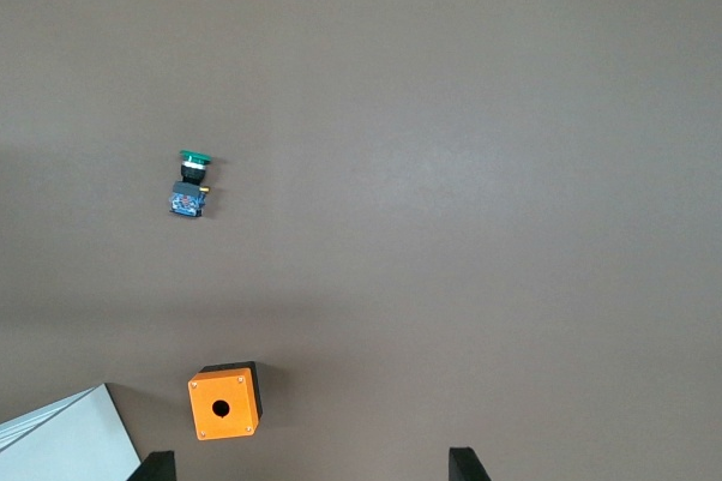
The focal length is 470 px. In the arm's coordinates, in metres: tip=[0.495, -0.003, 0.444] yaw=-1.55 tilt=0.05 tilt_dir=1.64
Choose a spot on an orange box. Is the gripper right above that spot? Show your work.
Orange box: pixel (223, 404)
Where the gripper would land: (347, 293)
Error right in the picture ≈ -0.156 m
Error up in the picture ≈ -0.132 m
Picture right, in the arm's axes = (cos(yaw), sin(yaw)) = (cos(-1.55), sin(-1.55)) = (0.021, -1.000)
Picture up, in the arm's axes = (-sin(yaw), cos(yaw)) = (1.000, 0.021)
Move = error right × picture right + error up × picture up = -0.156 × (0.021, -1.000) + (-0.132) × (1.000, 0.021) = (-0.135, 0.153) m
New position = tip + move = (0.495, -0.003) + (-0.135, 0.153) = (0.360, 0.150) m
Length of the move = √((-0.135)² + 0.153²) = 0.204 m
Lined up (within 0.02 m)? 0.204 ≥ 0.02, so no
